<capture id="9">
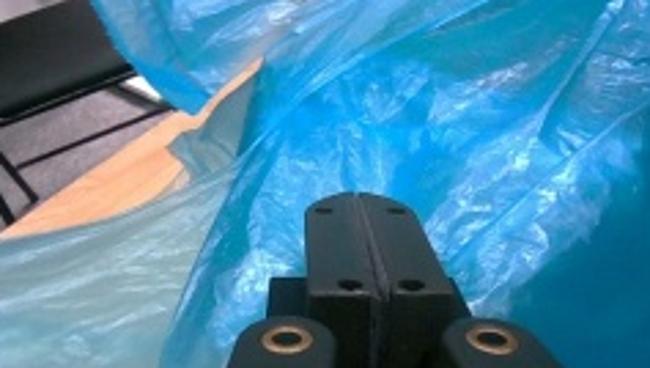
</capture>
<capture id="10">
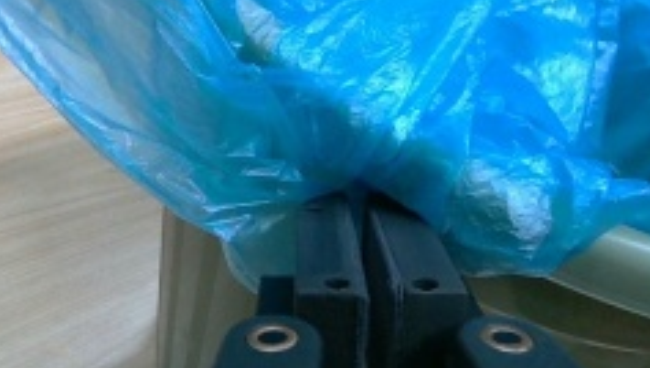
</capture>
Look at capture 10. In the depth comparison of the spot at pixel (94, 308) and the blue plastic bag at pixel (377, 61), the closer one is the blue plastic bag at pixel (377, 61).
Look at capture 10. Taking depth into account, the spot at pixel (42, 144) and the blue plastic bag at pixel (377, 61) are 0.28 m apart.
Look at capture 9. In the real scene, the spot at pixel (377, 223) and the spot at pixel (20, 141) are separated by 1.82 m, point to point.
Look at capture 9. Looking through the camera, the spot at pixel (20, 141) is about 1.68 m away.
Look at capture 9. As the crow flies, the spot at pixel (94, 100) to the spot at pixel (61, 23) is 0.63 m.
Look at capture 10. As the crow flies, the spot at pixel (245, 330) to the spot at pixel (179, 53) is 0.05 m.
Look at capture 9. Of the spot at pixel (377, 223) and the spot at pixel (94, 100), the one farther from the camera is the spot at pixel (94, 100).
